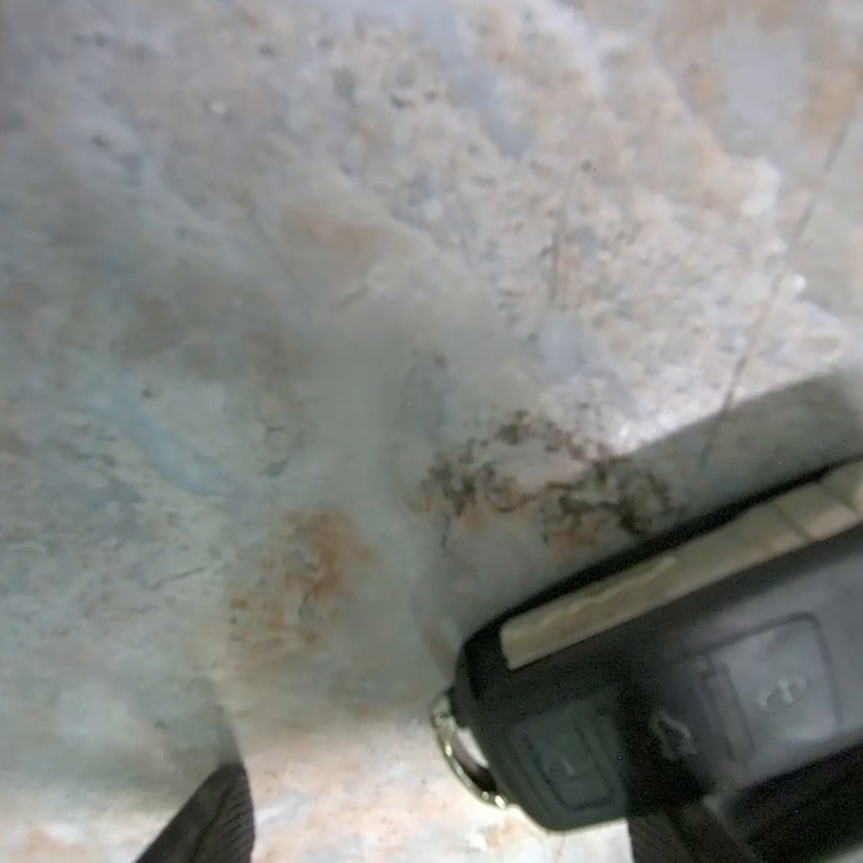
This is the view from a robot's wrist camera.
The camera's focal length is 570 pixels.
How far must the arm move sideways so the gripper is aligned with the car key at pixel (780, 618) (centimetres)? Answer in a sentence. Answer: The sideways correction needed to align the end effector with the car key at pixel (780, 618) is 3.8 cm to the right.
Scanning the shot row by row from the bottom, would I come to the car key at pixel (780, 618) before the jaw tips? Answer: No.
